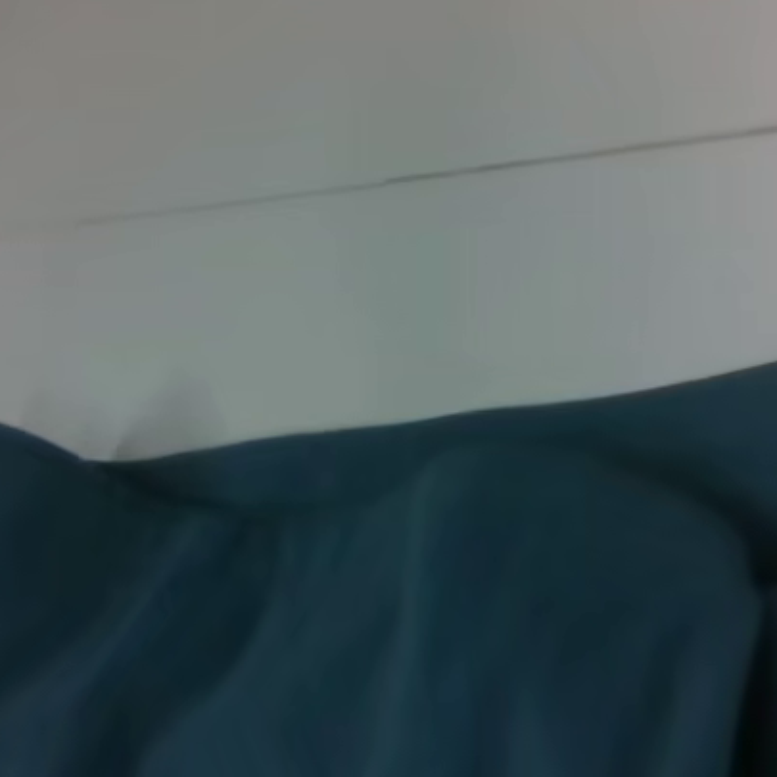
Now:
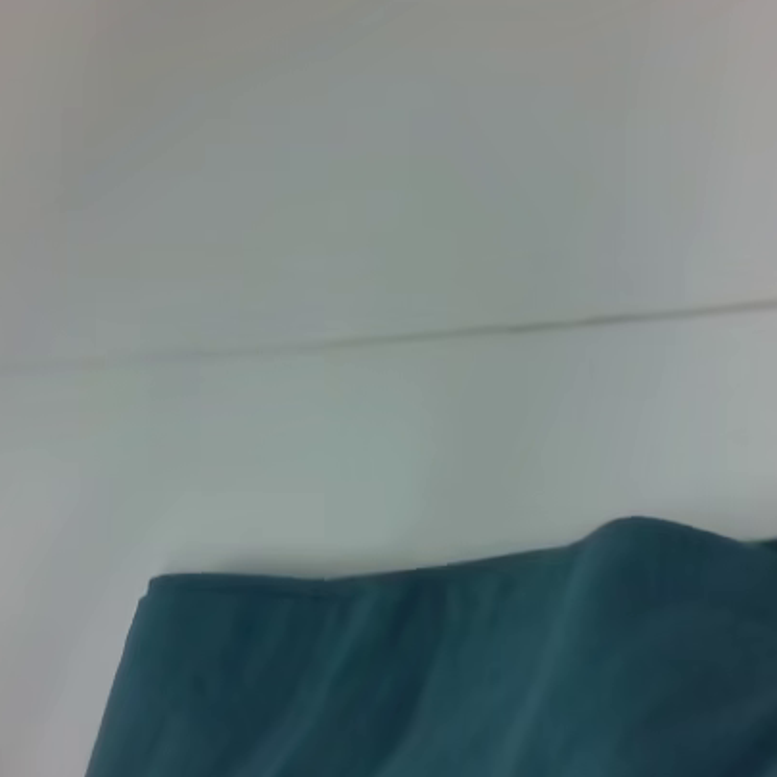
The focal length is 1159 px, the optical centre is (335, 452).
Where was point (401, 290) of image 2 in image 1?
[297, 136]
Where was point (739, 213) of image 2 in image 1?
[649, 36]
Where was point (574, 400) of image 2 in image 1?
[472, 244]
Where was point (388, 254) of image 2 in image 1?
[284, 97]
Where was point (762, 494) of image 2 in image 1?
[661, 333]
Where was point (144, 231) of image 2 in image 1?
[33, 85]
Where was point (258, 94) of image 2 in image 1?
out of view
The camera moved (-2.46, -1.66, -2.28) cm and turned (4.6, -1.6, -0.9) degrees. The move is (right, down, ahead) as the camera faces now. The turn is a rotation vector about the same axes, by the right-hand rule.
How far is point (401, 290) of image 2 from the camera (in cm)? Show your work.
Same point in image 1: (297, 136)
Lens distortion: small
Without the rotation = (297, 136) rotated by (-4.6, 1.6, 0.9) degrees = (334, 234)
Disparity in x = 334 − 401 = -67 px
Pixels from centre = 334 − 335 = -1 px
Depth = (focal length × move right − pixels from centre × move ahead) / disparity = (1159 × (-2.46) − (-1) × (-2.28)) / (-67) = (-2851.14 − 2.28) / (-67) = -2853.42 / (-67) = 42.6 cm
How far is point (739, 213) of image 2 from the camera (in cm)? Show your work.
Same point in image 1: (649, 36)
Lens distortion: small
Without the rotation = (649, 36) rotated by (-4.6, 1.6, 0.9) degrees = (681, 141)
Disparity in y = 141 − 213 = -72 px
Pixels from centre = 141 − 452 = -311 px
Depth = (focal length × move down − pixels from centre × move ahead) / disparity = (1159 × (-1.66) − (-311) × (-2.28)) / (-72) = (-1923.94 − 709.08) / (-72) = -2633.02 / (-72) = 36.6 cm
